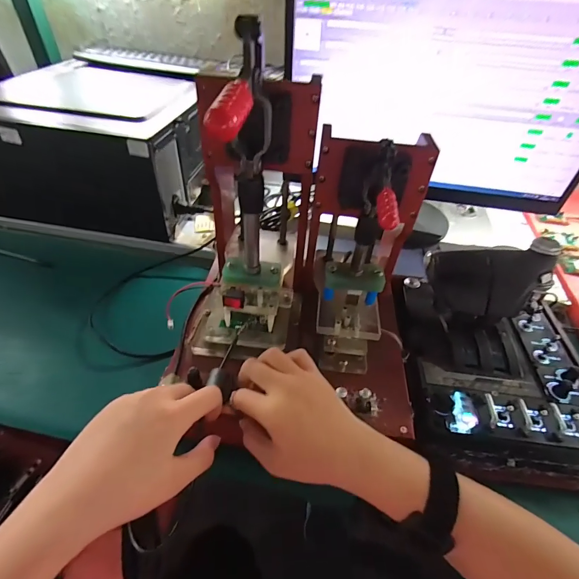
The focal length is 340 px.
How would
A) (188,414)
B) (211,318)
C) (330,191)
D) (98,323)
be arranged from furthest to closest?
(98,323) → (211,318) → (330,191) → (188,414)

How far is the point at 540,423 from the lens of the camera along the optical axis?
34.6 centimetres

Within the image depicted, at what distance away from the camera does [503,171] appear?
1.902 feet

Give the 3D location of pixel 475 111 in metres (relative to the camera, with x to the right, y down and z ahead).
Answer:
(0.286, -0.274, 0.529)

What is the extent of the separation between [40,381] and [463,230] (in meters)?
0.728

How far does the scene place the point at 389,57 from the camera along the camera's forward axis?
1.649 feet

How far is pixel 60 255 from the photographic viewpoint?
58.5 cm

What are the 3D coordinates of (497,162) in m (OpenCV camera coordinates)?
(0.348, -0.213, 0.577)

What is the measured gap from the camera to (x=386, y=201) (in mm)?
253

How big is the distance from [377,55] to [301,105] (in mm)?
306

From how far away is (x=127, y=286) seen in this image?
0.542 metres

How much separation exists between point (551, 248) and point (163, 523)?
2.180ft

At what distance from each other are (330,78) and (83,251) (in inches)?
19.63

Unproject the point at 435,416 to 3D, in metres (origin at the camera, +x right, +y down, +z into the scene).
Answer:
(0.149, 0.129, 0.351)

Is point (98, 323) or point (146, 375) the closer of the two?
point (146, 375)

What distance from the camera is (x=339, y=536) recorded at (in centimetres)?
63.3

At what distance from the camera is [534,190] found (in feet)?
1.921

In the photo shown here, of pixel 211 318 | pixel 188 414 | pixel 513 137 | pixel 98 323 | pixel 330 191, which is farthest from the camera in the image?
pixel 513 137

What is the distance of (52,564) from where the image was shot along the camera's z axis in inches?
7.84

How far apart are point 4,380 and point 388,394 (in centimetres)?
44.2

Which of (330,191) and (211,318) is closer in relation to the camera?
(330,191)

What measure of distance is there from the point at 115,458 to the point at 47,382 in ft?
0.861
